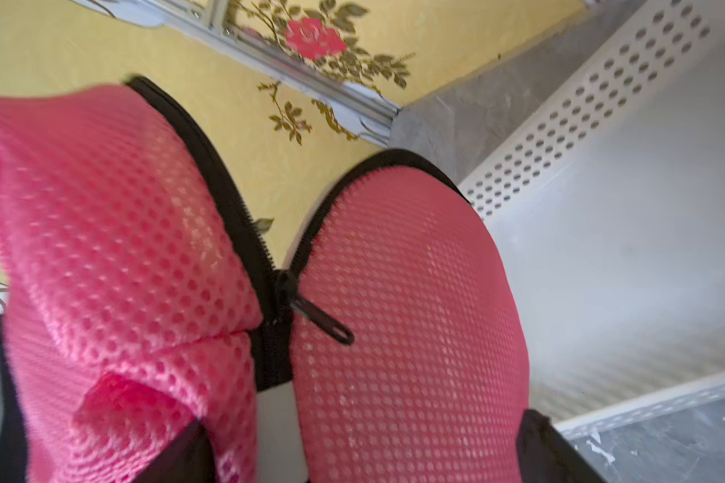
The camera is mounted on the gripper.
Along the gripper's forward direction, how far do the fingertips have left to the white basket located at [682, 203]? Tell me briefly. -> 21.9 cm more.
The white basket right of the gripper? (Y/N) -> Y
